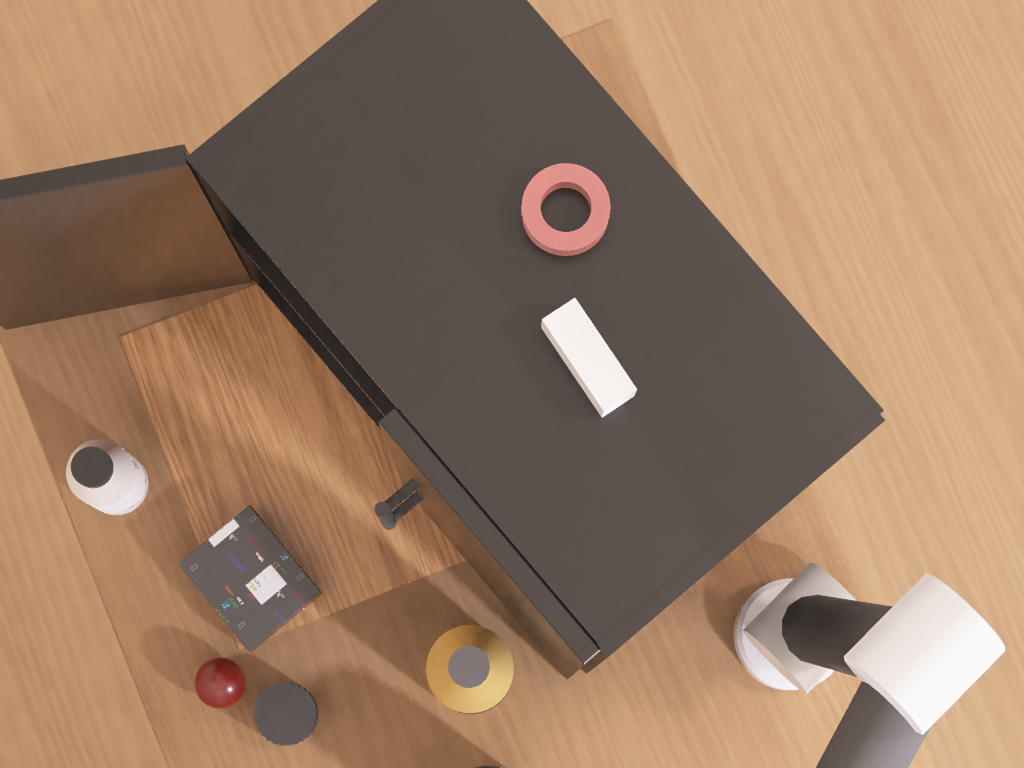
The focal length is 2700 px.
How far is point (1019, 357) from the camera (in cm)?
287.9
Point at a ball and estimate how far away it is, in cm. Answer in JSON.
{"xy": [220, 683], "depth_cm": 207.1}
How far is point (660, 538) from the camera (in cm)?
168.1
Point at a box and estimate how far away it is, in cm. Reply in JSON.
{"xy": [250, 578], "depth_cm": 208.9}
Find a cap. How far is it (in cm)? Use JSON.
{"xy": [286, 714], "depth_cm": 208.1}
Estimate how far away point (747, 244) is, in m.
2.894
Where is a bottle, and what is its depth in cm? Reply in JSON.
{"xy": [470, 669], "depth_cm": 193.7}
